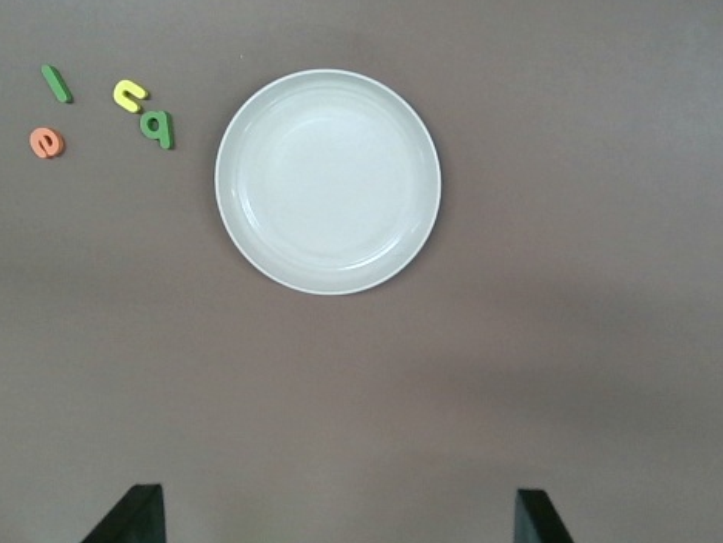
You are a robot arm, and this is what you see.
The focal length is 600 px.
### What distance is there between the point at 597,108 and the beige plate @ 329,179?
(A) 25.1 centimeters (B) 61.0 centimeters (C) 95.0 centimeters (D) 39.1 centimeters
(A) 25.1 centimeters

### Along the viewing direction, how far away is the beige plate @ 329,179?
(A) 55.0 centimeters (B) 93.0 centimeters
(A) 55.0 centimeters

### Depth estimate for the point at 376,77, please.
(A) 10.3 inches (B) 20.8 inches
(B) 20.8 inches

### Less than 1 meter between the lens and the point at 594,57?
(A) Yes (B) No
(A) Yes

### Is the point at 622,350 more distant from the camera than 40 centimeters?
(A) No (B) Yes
(B) Yes

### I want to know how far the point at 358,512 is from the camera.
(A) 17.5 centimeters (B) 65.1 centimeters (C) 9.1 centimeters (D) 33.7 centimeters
(B) 65.1 centimeters

